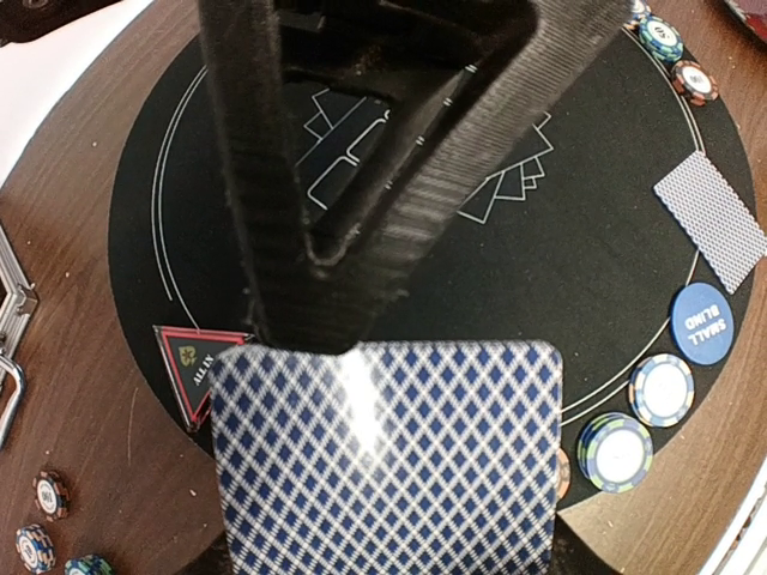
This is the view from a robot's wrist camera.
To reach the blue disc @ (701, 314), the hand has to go right.
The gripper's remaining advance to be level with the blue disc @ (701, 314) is 10.7 cm.
